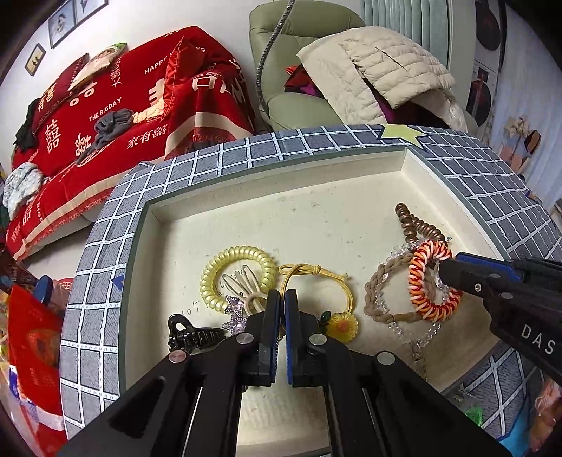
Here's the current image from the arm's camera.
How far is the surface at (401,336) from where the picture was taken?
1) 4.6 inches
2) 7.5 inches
1
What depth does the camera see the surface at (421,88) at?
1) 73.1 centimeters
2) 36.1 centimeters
2
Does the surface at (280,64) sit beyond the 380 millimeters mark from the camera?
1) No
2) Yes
2
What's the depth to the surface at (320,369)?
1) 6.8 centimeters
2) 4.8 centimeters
1
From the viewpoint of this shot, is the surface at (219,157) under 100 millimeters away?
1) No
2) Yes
1
